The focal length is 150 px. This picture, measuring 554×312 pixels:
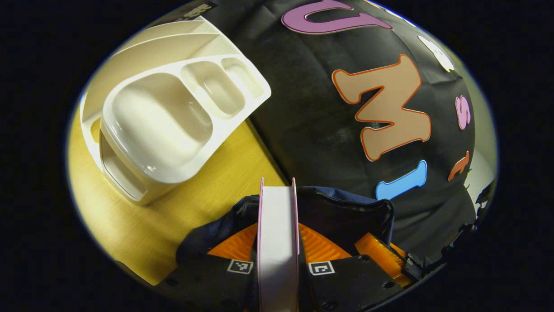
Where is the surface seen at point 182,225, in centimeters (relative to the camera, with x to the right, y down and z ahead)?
(-20.0, 16.2, 22.3)

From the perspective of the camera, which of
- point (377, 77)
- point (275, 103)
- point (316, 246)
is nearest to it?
point (316, 246)

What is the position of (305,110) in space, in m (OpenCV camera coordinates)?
(0.085, -0.156, 0.409)

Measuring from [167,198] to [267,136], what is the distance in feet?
1.250

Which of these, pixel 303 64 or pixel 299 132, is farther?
pixel 299 132

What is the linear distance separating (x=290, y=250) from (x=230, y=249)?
0.045m

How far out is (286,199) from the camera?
12.6cm

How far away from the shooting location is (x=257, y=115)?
1.558 ft

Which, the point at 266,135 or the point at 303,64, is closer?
the point at 303,64

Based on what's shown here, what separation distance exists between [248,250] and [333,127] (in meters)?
0.413

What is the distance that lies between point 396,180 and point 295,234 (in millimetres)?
584

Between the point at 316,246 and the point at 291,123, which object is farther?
the point at 291,123

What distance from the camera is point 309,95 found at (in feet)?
1.234

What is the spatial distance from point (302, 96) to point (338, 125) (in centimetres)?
14.3

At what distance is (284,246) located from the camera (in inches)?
3.57

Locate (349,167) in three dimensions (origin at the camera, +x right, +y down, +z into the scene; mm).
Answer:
(256, 43, 463)

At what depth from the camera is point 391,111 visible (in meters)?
0.310

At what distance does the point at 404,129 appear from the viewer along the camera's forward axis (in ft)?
1.062

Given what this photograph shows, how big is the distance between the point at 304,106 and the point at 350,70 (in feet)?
0.618

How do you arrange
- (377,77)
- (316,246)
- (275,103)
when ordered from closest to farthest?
(316,246), (377,77), (275,103)

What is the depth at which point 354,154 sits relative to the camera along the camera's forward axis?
1.414ft

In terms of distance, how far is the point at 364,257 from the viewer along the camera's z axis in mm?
56

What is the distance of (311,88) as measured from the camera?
36.2 cm
